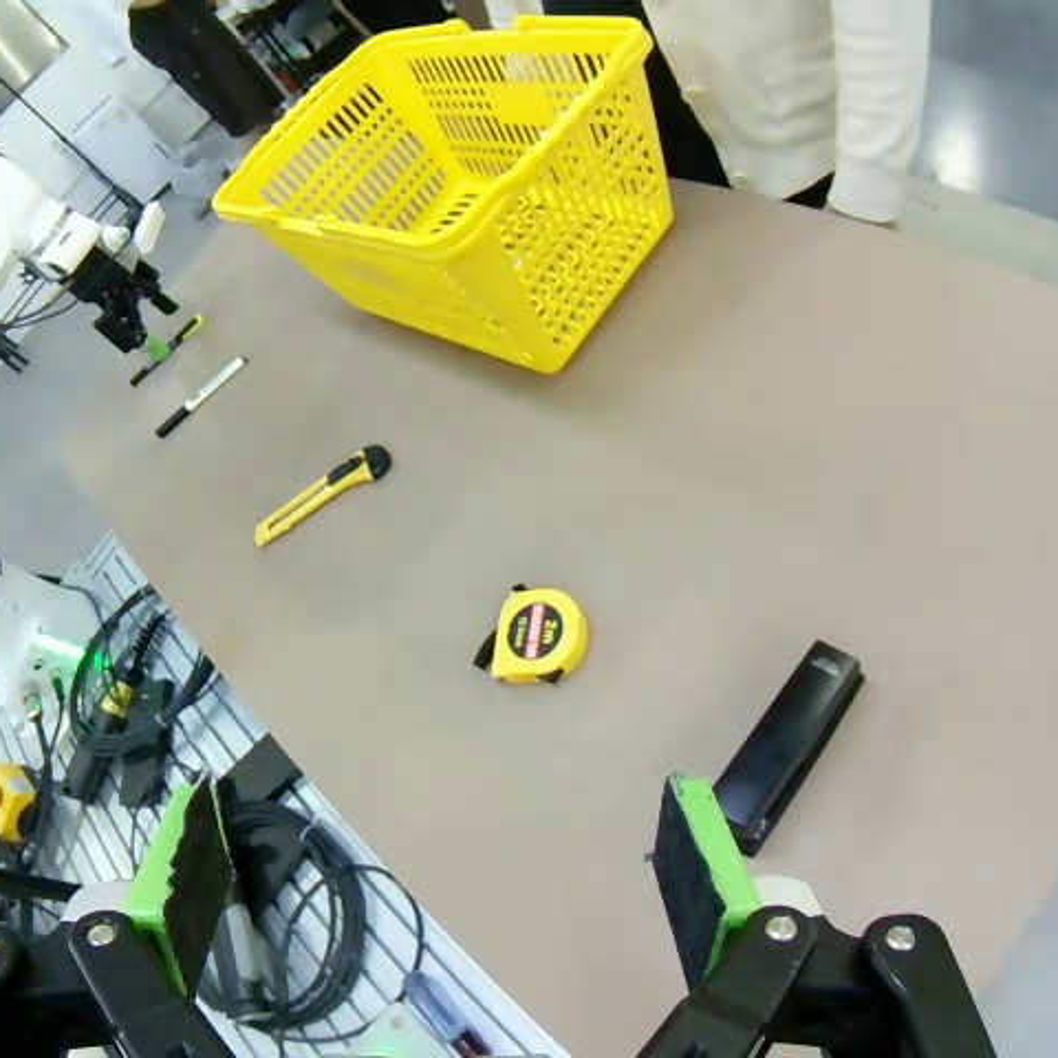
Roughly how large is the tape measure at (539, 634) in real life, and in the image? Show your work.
True size ≈ 6.4 cm
Opposite edges: (515, 682), (562, 592)
Apparent size = √((562 − 515)² + (682 − 592)²) = 102 px
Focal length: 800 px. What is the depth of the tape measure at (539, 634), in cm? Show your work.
Depth = focal length × true size / apparent size = 800 × 6.4 / 102 = 50.2 cm
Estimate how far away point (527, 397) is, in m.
0.625
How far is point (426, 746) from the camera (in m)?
0.531
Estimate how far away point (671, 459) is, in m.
0.532
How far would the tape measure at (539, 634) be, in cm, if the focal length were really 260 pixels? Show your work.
Depth = focal length × true size / apparent size = 260 × 6.4 / 102 = 16.3 cm
